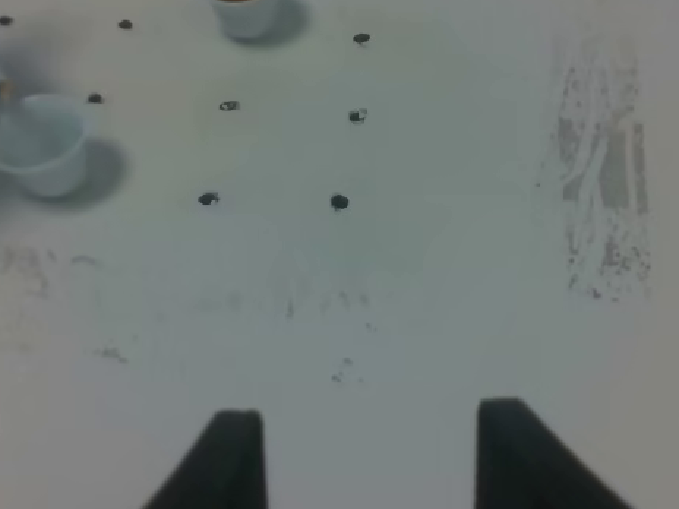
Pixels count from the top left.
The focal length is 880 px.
- For the point at [426, 446] and the point at [505, 224], whose distance to the camera is larger?
- the point at [505, 224]
- For the point at [449, 16] and the point at [580, 354], whose distance to the camera is larger?
- the point at [449, 16]
- For the point at [631, 24] and the point at [483, 303], whose distance to the camera is larger?
- the point at [631, 24]
- Let me check the distance from the point at [631, 24] to the point at [505, 224].
- 7.1 inches
- I'd like the distance from the camera to the point at [385, 163].
- 19.2 inches
